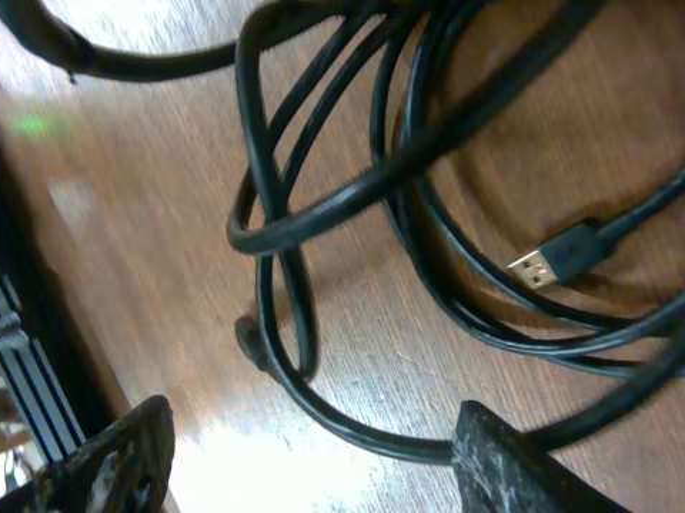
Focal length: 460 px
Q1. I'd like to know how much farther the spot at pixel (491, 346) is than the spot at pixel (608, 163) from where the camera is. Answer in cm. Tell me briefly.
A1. by 2.9 centimeters

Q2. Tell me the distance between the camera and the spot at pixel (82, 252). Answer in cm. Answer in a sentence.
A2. Its depth is about 26.8 centimeters.

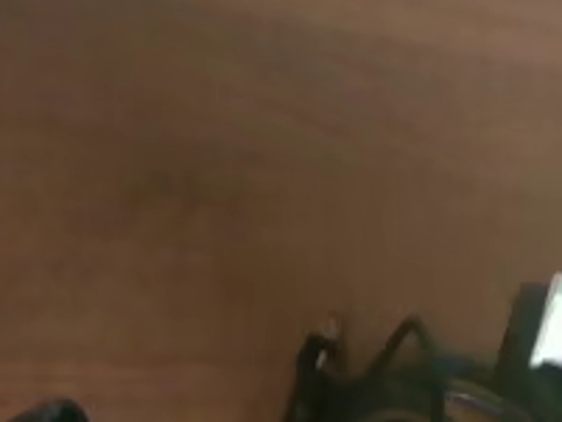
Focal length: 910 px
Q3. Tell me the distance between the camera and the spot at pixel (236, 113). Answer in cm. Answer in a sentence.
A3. Its depth is about 56.2 centimeters.

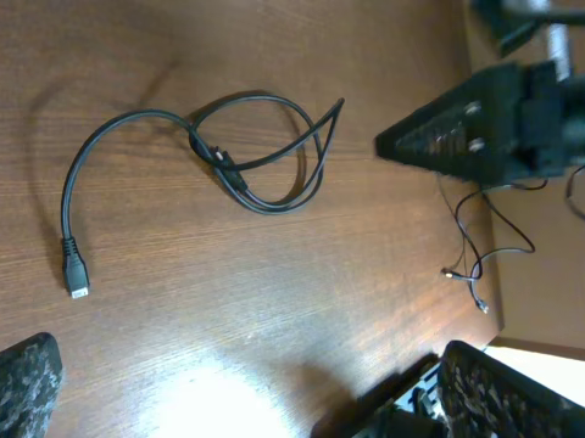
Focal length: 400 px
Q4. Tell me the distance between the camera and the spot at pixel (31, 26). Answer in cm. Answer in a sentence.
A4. Its depth is about 26.8 centimeters.

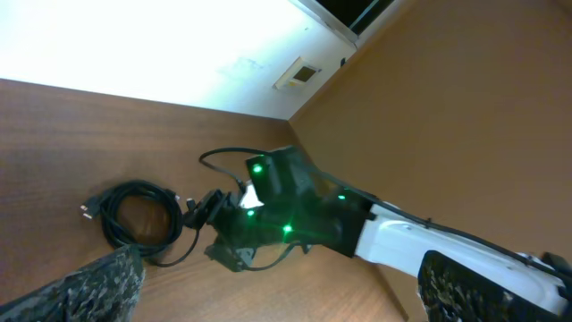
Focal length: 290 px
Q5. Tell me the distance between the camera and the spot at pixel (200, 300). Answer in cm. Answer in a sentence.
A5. Its depth is about 49.3 centimeters.

